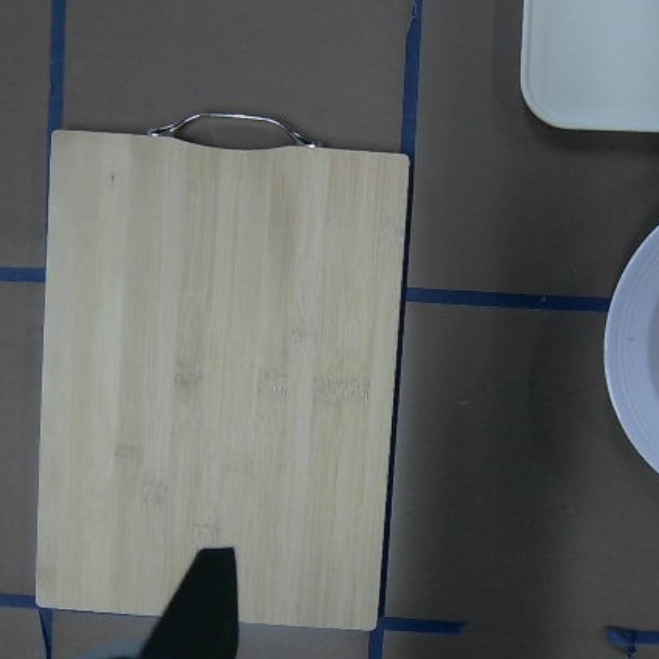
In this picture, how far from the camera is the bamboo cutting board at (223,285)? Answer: The camera is 496 mm from the bamboo cutting board at (223,285).
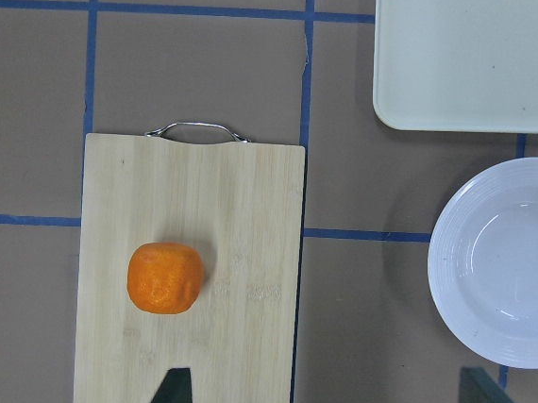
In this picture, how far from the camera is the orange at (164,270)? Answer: The camera is 419 mm from the orange at (164,270).
